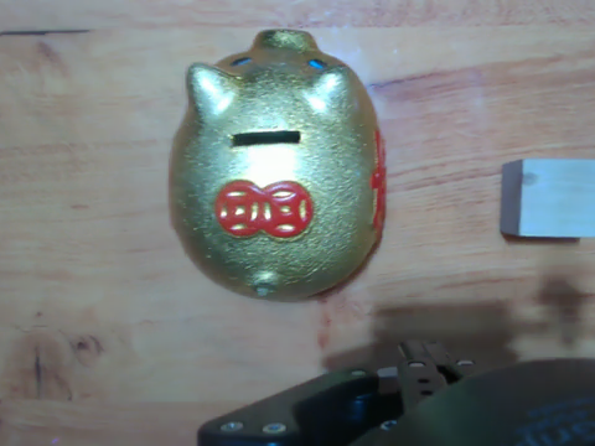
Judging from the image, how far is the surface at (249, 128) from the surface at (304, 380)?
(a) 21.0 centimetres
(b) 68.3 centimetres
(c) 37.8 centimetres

a

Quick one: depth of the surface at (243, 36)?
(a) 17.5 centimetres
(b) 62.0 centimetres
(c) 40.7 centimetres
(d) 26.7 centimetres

c

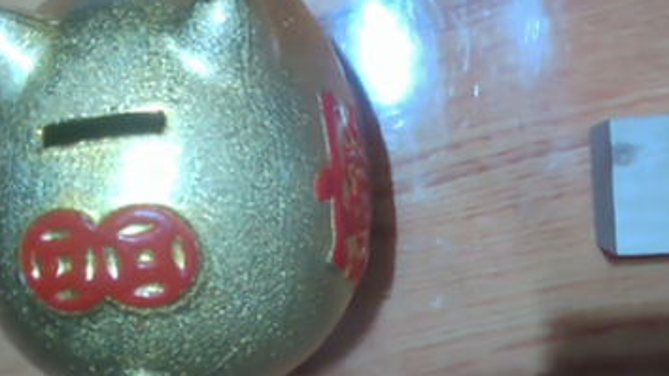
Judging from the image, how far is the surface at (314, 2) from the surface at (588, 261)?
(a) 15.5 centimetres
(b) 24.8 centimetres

a

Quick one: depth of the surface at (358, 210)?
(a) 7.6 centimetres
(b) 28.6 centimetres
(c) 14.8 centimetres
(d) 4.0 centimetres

b

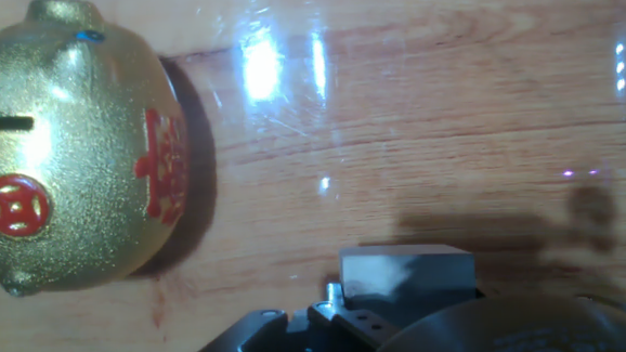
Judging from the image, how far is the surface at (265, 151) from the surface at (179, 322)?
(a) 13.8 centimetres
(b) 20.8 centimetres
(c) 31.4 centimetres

a

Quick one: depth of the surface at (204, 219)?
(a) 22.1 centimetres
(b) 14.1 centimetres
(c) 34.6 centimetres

c

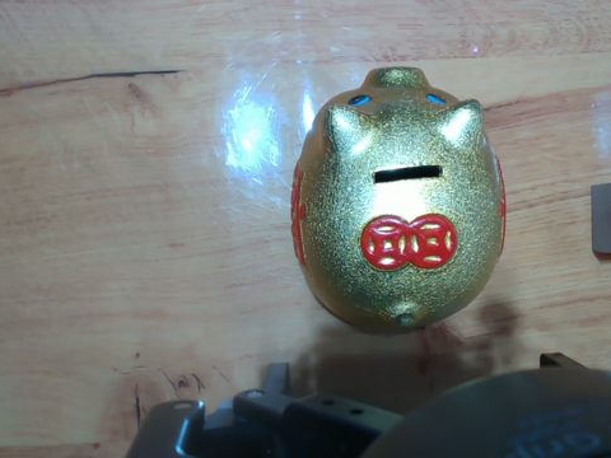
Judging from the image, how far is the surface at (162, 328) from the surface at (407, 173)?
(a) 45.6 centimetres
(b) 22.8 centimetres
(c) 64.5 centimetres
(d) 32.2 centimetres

b

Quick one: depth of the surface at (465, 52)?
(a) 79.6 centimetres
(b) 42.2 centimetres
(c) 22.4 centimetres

b

